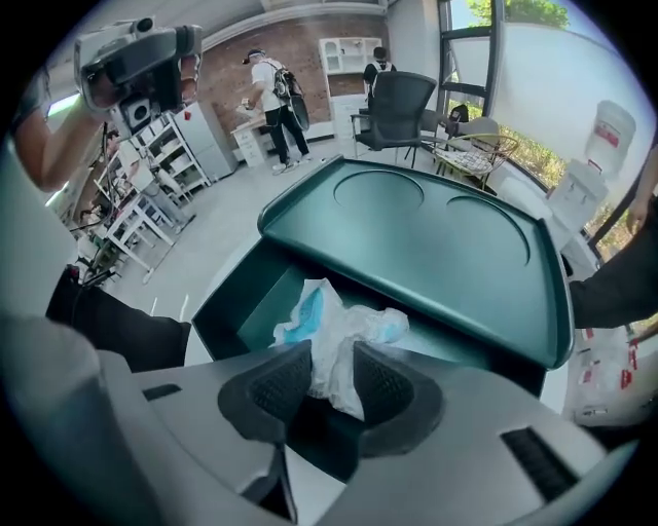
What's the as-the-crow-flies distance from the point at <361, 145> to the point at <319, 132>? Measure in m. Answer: The distance is about 1.27 m.
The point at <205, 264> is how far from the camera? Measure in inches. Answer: 55 in.
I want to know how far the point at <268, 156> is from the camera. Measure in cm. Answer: I'd estimate 297 cm.
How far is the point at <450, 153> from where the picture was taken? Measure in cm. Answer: Somewhere near 85 cm.
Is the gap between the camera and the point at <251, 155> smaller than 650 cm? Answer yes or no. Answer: yes
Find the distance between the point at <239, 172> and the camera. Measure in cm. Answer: About 281 cm.
